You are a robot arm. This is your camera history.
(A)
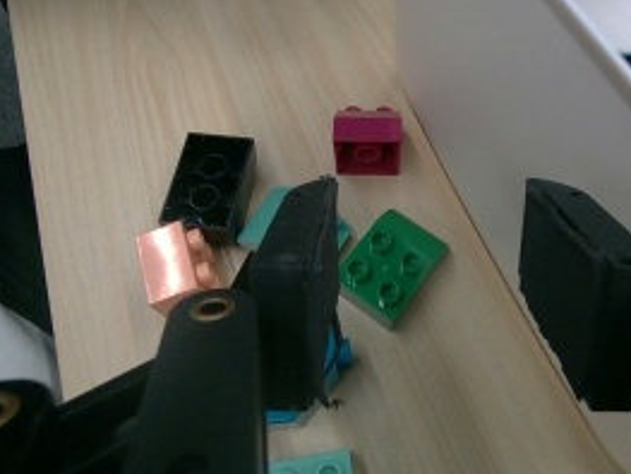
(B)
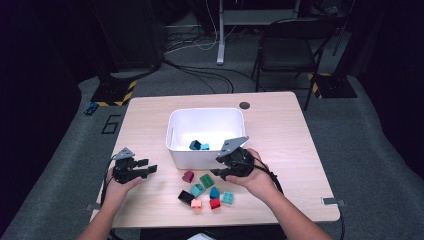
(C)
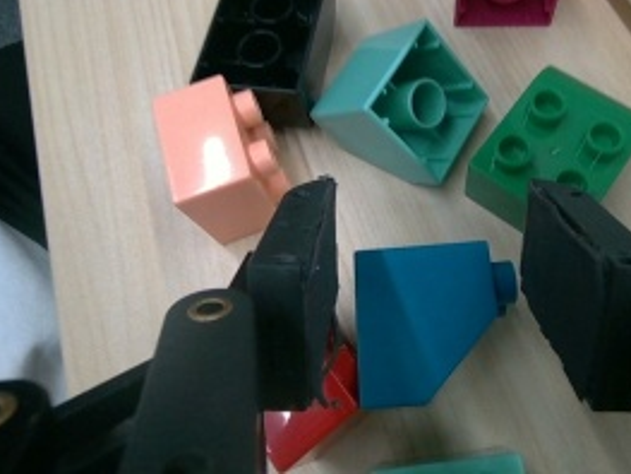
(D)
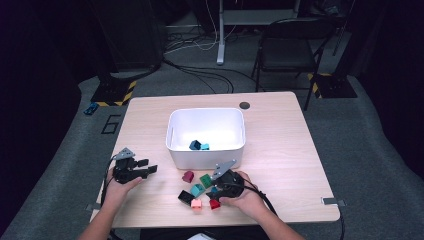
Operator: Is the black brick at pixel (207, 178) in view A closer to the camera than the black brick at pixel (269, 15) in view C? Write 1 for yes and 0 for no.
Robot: 0
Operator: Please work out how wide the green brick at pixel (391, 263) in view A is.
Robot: 3 cm
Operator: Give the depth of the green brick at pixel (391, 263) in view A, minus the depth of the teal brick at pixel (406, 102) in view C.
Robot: 8 cm
